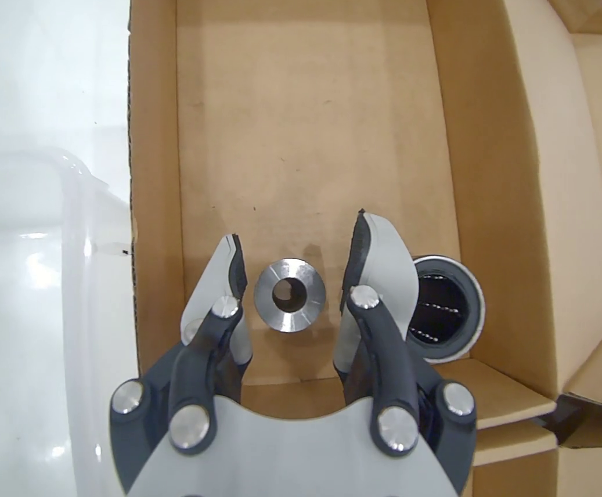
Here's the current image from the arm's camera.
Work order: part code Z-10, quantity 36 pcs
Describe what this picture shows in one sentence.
A two-fingered gripper reaches into an open brown box, with a shiny ring-shaped part between its fingers and a larger round object with a dark interior to the right.
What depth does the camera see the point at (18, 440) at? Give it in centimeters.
18.3
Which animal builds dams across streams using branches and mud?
The beaver
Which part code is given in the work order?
Z-10
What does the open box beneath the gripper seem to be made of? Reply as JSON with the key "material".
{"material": "cardboard"}
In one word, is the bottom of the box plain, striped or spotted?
Plain
